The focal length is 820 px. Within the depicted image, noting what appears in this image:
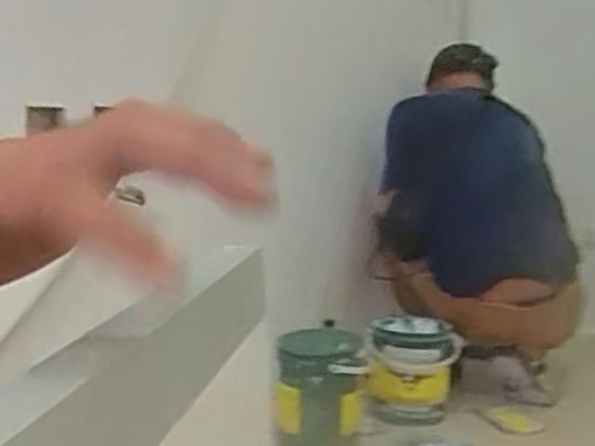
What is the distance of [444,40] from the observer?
2.70 meters

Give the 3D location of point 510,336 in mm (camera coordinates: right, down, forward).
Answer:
(515, 276, 2068)

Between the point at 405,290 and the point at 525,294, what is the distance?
28.3 cm

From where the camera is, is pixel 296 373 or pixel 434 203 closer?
pixel 296 373

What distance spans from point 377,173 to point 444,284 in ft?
1.12

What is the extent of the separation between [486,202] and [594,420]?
58.4cm

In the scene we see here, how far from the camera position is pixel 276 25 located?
1.53m

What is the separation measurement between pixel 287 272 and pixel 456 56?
92.5cm

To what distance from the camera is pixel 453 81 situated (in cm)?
237.8

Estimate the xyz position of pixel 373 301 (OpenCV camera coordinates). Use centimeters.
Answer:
(19.0, 19.9, 210.8)

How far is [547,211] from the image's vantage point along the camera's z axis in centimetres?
205.9

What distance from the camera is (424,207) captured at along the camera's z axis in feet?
7.03

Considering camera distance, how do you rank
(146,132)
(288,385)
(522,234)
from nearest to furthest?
(146,132), (288,385), (522,234)

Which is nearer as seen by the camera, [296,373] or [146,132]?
[146,132]

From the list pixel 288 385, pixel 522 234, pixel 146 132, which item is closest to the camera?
pixel 146 132

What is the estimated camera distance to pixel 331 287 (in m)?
2.15

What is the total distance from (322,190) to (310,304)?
12.36 inches

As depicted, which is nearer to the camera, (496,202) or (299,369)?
(299,369)

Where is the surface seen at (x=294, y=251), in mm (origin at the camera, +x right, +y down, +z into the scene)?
(-11, 75, 2189)

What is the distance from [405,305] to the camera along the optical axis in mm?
2103

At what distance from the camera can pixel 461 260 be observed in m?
2.11

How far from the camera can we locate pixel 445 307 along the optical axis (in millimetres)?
2091

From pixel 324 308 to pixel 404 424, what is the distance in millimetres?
363
